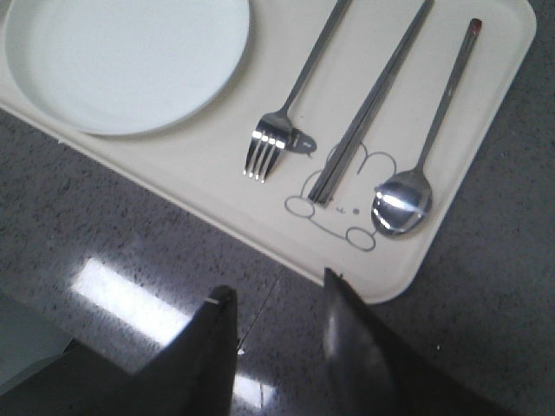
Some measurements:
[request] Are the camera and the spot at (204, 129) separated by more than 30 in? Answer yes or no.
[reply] No
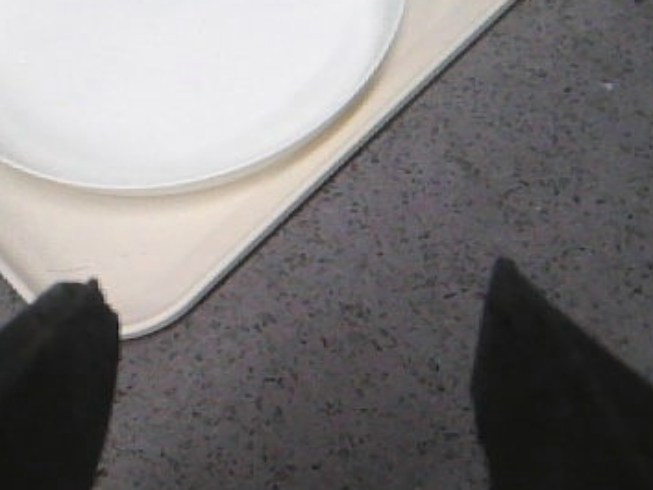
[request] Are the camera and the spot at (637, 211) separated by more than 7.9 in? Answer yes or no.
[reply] Yes
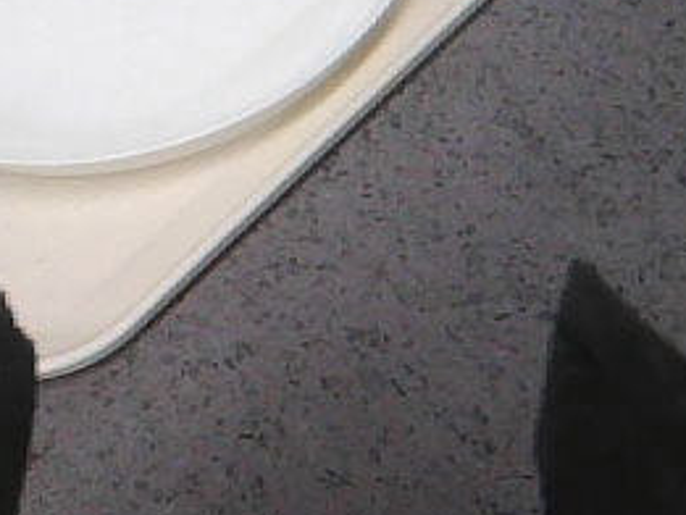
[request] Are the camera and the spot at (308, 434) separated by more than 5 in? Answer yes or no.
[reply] Yes
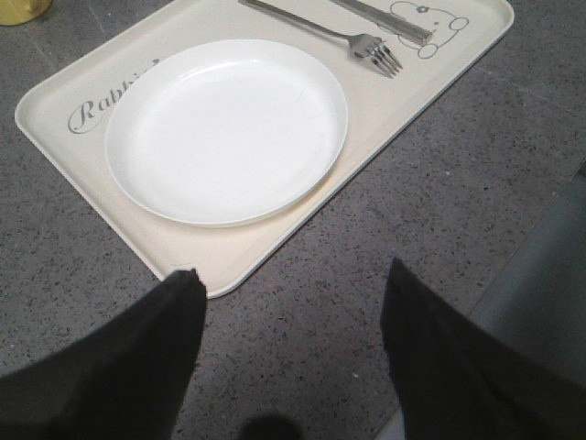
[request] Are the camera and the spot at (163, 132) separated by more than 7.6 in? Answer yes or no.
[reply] Yes
